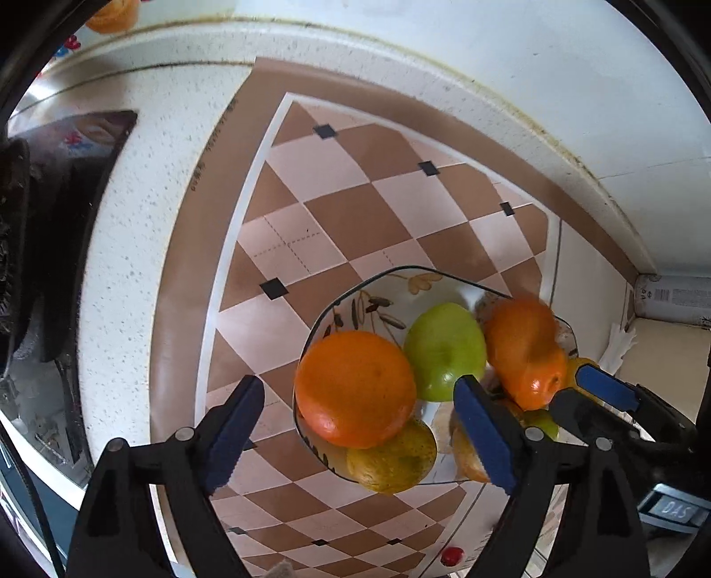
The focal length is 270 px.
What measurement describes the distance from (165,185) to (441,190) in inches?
8.19

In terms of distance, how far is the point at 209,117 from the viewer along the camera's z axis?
0.149 meters

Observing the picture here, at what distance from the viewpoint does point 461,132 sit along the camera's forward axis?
0.621 feet

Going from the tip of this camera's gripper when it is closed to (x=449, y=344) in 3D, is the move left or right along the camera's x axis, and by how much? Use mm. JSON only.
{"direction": "right", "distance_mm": 50}

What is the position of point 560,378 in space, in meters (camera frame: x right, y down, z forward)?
(0.160, 0.060, 0.166)

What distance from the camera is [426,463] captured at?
135mm

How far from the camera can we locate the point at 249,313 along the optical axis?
0.169 metres

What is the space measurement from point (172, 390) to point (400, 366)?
0.535 feet

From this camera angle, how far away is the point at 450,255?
0.644ft

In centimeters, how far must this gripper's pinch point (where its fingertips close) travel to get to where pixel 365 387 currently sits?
1.1

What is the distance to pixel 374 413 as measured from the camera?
0.120 m

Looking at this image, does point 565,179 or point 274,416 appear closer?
point 274,416

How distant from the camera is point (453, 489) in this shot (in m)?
0.219

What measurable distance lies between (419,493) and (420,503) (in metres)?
0.017

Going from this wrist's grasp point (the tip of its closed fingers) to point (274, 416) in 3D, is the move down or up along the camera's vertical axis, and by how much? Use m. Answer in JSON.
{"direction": "down", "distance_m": 0.047}

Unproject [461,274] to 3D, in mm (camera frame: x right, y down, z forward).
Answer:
(80, -21, 199)

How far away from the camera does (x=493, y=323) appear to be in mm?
153

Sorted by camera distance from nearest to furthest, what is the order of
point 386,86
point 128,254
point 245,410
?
1. point 245,410
2. point 128,254
3. point 386,86

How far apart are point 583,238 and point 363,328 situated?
0.945 feet

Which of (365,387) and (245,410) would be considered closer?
(245,410)

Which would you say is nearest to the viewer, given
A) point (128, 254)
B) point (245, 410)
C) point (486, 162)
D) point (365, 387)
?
point (245, 410)

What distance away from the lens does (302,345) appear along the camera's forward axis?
0.178m

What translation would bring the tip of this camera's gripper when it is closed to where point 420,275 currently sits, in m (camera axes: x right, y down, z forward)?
(0.039, -0.051, 0.034)

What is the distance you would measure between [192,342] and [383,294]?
0.134 m

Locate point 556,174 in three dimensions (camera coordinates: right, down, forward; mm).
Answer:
(202, -130, 201)

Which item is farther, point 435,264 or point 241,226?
point 435,264

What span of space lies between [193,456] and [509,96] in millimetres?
283
